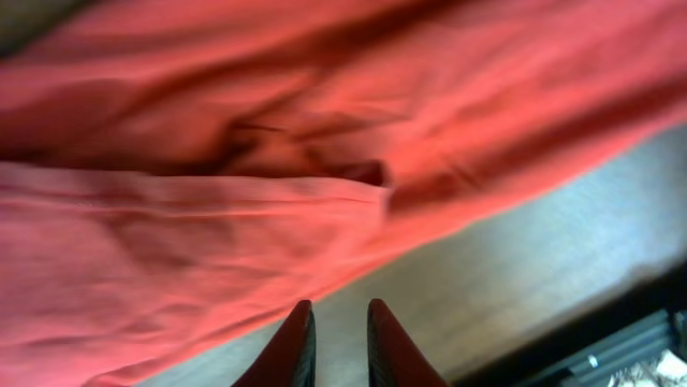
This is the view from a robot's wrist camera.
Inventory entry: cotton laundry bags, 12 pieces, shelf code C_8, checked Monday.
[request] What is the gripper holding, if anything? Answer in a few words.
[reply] Nothing
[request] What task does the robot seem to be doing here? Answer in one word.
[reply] Folding
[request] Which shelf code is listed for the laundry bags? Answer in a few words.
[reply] Shelf code C_8
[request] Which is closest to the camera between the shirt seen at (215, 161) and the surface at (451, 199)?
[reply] The shirt seen at (215, 161)
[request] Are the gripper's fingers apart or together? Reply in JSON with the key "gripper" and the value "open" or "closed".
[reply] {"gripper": "open"}
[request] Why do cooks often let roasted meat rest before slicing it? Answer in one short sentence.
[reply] Resting helps the meat keep more of its juices when it is cut.
